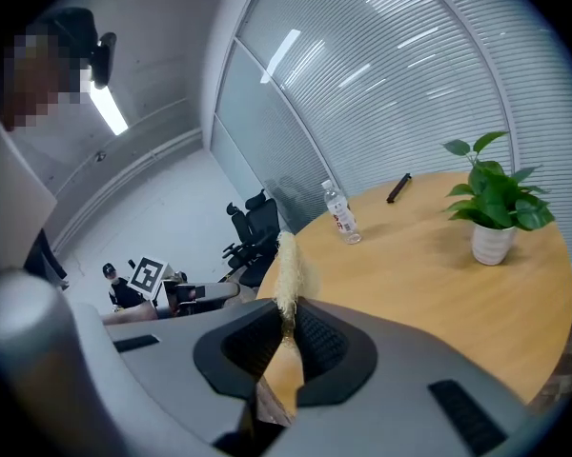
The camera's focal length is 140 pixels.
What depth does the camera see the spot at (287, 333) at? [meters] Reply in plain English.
Estimated at 0.10 m.
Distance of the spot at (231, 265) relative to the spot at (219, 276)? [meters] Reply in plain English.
Approximately 1.04 m.
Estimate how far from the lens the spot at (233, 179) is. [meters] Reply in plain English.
The spot at (233, 179) sits about 2.71 m away.
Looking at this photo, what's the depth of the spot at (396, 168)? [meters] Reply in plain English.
Around 0.65 m.
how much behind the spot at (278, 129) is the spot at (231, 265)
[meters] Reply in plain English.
Roughly 0.98 m.
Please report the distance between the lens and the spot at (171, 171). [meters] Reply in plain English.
2.41 m, roughly.
